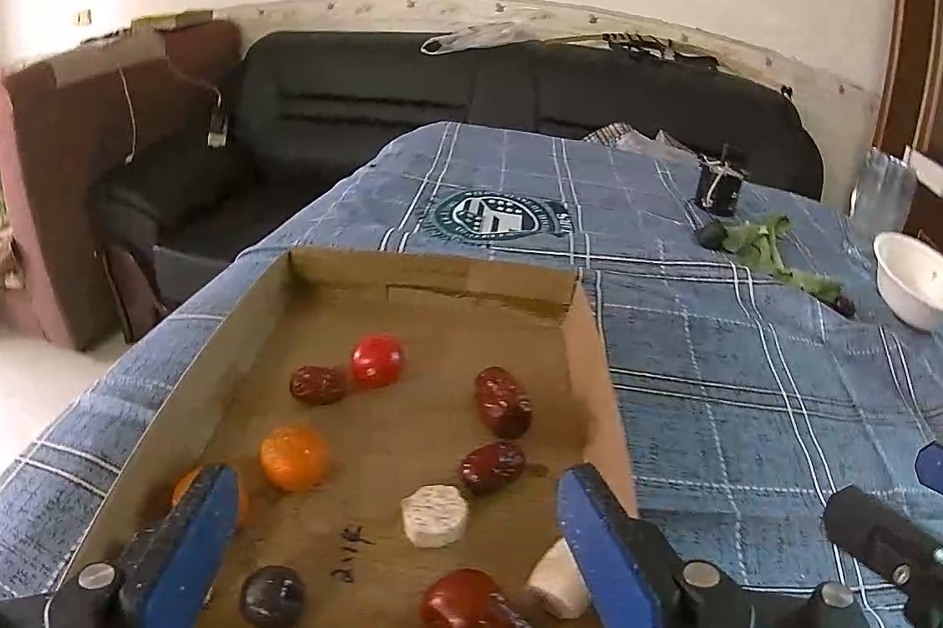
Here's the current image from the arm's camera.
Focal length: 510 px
Swinging the camera to the right, is the dark plum lost from view later or earlier than the middle of the current shot?
earlier
Suppose a person claims the red tomato at <377, 361> is farther from the lens than the dark plum. Is that person wrong or right?
right
Compared with the spot now at the image centre, does the dark plum slip out of the picture later or earlier when the camera turns right?
earlier
If something moved straight from the lens to each object at the same pace, which trip, to the dark plum or the red tomato at <377, 361>, would be slower?
the red tomato
